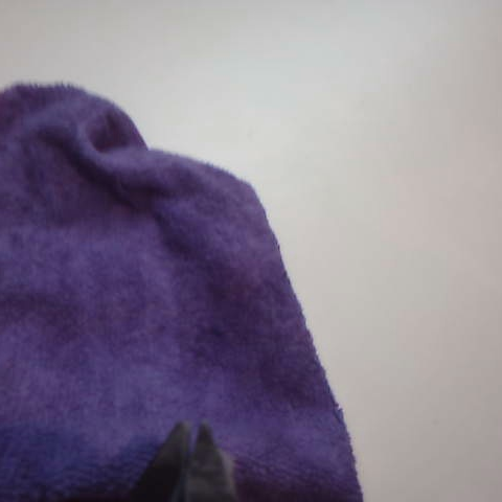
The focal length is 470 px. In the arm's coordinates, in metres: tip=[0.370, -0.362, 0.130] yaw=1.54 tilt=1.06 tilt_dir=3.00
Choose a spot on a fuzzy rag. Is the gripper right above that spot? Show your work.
Fuzzy rag: at (117, 303)
Going straight down, the gripper lands at: (159, 485)
Gap right in the picture: about -0.024 m
Gap up in the picture: about 0.059 m
Picture right, in the arm's axes = (cos(yaw), sin(yaw)) = (cos(1.54), sin(1.54)) = (0.031, 1.000)
Picture up, in the arm's axes = (-sin(yaw), cos(yaw)) = (-1.000, 0.031)
Move = gap right * picture right + gap up * picture up = -0.024 * (0.031, 1.000) + 0.059 * (-1.000, 0.031) = (-0.060, -0.022) m
Target = tip + move = (0.370, -0.362) + (-0.060, -0.022) = (0.310, -0.384) m
Distance to move = sqrt((-0.060)^2 + (-0.022)^2) = 0.064 m
Lined up (within 0.02 m)? 0.064 >= 0.02, so no
